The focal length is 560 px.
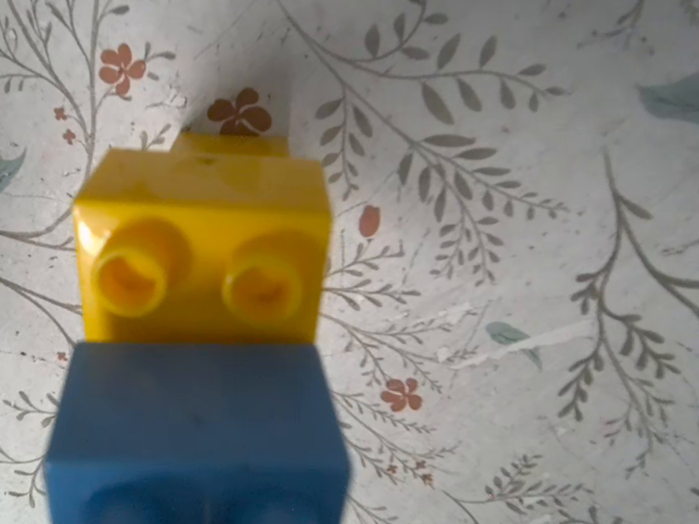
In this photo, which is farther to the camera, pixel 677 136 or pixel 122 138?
pixel 677 136

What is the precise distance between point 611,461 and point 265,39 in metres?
0.181

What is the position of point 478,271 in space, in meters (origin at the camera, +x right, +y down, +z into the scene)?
(0.036, 0.003, 0.188)

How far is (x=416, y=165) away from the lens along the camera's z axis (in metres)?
0.171

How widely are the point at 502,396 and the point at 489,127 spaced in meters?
0.087

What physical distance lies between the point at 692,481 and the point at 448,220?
0.132 m

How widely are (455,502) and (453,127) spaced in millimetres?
135

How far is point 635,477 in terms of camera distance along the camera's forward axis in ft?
0.755

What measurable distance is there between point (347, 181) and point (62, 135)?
86 millimetres

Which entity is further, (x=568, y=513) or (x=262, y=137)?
(x=568, y=513)

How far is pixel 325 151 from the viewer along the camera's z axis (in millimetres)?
166

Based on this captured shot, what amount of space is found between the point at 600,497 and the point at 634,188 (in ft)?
0.366

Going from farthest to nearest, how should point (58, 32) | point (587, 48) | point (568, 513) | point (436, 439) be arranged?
point (568, 513) → point (436, 439) → point (587, 48) → point (58, 32)

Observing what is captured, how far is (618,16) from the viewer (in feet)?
0.535

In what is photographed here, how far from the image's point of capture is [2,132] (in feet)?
0.487

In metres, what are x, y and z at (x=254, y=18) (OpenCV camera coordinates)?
(-0.026, -0.060, 0.148)

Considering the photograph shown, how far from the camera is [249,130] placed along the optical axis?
0.526 ft

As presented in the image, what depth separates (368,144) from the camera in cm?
16.7

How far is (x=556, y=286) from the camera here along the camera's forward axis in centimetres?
19.4

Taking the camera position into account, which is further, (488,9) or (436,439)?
(436,439)

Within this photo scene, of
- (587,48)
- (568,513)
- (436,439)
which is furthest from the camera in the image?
(568,513)

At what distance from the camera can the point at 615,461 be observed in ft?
0.742

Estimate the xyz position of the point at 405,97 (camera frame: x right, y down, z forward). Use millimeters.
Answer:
(13, -42, 163)
